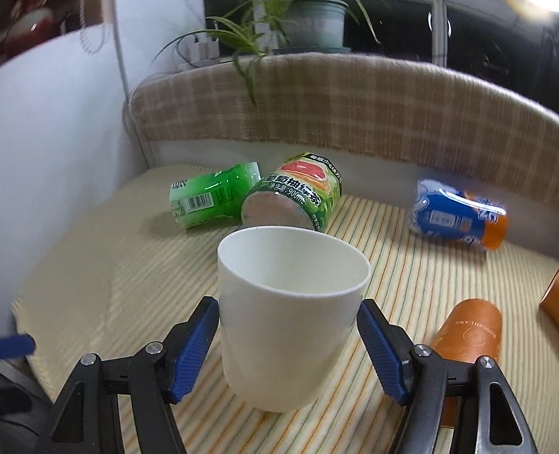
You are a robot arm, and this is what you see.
<question>What's the depth of point (235, 187) in this frame? [inches]</question>
<answer>Point (235, 187) sits about 10.9 in away.</answer>
<question>What's the depth of point (245, 126) in this frame? [inches]</question>
<answer>Point (245, 126) sits about 14.1 in away.</answer>
<question>What's the depth of point (190, 394) in this frame? [inches]</question>
<answer>Point (190, 394) sits about 5.9 in away.</answer>
<question>What's the depth of point (332, 180) in this frame? [inches]</question>
<answer>Point (332, 180) sits about 10.0 in away.</answer>
<question>What's the depth of point (397, 134) in this frame? [inches]</question>
<answer>Point (397, 134) sits about 10.4 in away.</answer>
<question>What's the depth of point (443, 135) in this frame? [inches]</question>
<answer>Point (443, 135) sits about 9.2 in away.</answer>
